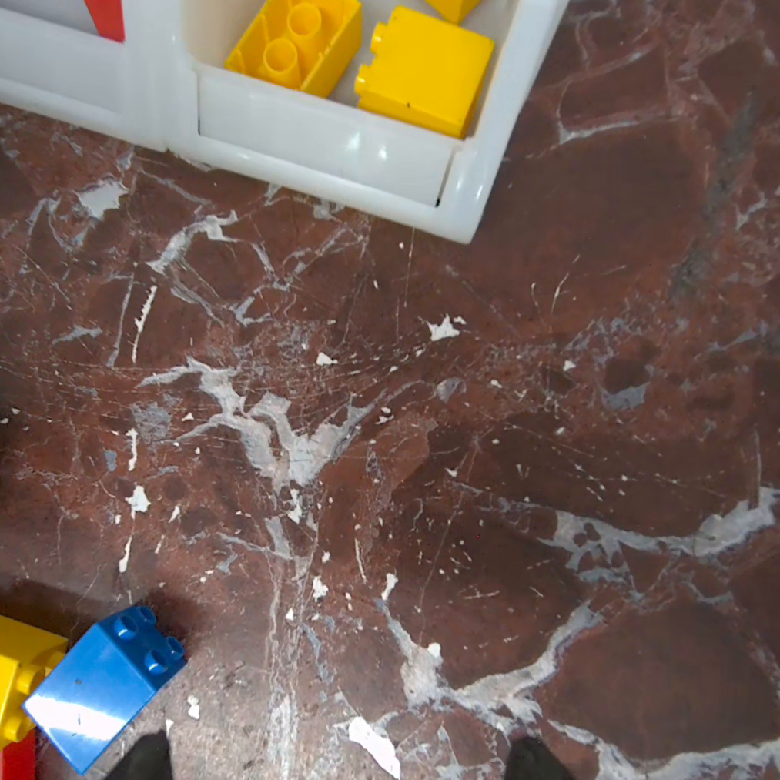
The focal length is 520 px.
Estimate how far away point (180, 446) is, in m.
0.218
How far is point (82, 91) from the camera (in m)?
0.192
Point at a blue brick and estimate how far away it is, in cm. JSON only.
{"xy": [122, 662], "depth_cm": 18.1}
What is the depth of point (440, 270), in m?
0.216
